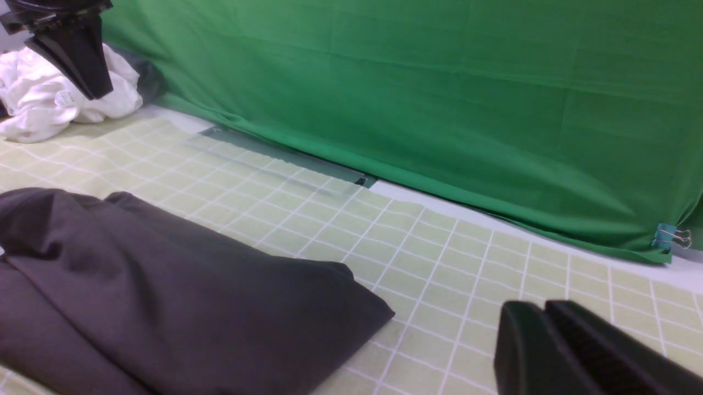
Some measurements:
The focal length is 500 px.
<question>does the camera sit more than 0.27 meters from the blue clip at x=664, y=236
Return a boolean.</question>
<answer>True</answer>
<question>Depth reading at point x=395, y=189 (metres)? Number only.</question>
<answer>0.75</answer>
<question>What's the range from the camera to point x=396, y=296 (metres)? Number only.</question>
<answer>0.52</answer>
